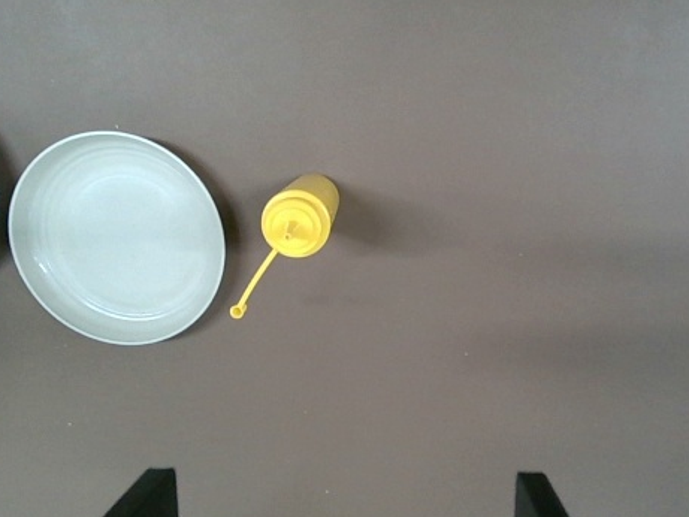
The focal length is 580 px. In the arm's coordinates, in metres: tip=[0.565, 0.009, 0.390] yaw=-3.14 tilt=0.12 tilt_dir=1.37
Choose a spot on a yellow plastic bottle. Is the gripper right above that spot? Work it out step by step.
Yellow plastic bottle: at (301, 212)
Spot straight below the gripper: (383, 242)
Error right in the image ≈ -0.051 m
Error up in the image ≈ 0.047 m
Image right, in the arm's axes = (cos(yaw), sin(yaw)) = (cos(-3.14), sin(-3.14)) = (-1.000, -0.002)
Image up, in the arm's axes = (-sin(yaw), cos(yaw)) = (0.002, -1.000)
Move = error right · image right + error up · image up = -0.051 · (-1.000, -0.002) + 0.047 · (0.002, -1.000) = (0.051, -0.047) m
Goal = tip + move = (0.565, 0.009) + (0.051, -0.047) = (0.616, -0.038) m
Length of the move = √(0.051² + (-0.047)²) = 0.069 m
Lined up (within 0.02 m)? 0.069 ≥ 0.02, so no
